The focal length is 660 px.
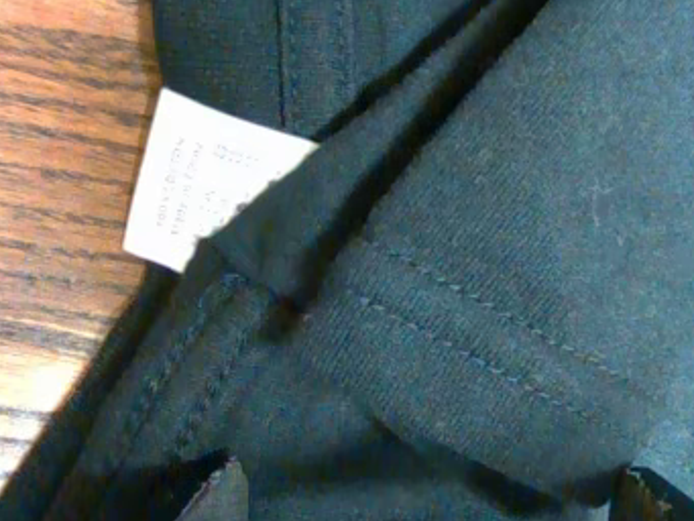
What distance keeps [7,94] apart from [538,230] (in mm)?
83

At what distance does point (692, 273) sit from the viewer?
11.6 cm

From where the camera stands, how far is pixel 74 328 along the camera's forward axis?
0.355ft

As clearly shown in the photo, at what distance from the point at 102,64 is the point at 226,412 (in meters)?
0.056

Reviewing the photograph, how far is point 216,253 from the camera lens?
10.7 cm

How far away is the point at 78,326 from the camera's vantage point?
0.108 m

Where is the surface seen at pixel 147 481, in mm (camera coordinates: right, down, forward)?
(-30, 34, 107)

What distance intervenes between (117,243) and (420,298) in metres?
0.048

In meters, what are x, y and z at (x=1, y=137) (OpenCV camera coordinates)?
(-0.049, -0.018, 0.102)

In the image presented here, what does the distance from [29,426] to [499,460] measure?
0.076 meters

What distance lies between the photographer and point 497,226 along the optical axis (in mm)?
106

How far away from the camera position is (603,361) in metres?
0.114

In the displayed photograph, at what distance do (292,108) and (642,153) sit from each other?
0.197 ft

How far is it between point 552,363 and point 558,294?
1.2 cm

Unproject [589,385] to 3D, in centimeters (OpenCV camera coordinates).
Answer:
(4.3, 2.2, 11.3)

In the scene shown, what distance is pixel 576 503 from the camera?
0.380 feet

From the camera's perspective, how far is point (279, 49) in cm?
10.2

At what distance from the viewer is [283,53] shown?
10.2 cm
